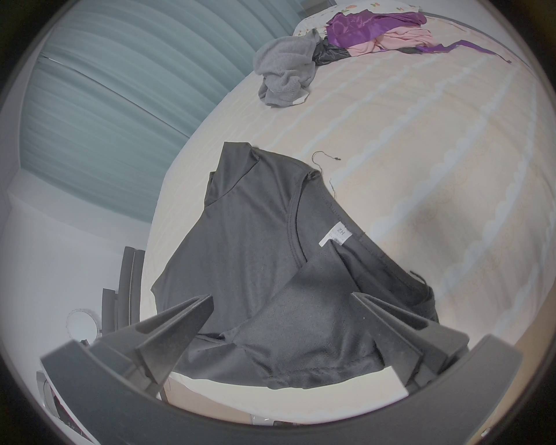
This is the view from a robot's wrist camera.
1. So how far away from us is pixel (285, 228) in this picture, in millimetres?
That's 186 mm.
2. If I'm looking through this camera, how far away is pixel (340, 239), in millimetres?
Roughly 142 mm from the viewpoint.
3. camera to pixel (197, 116) distance pls
Measure in millimetres.
1112 mm.
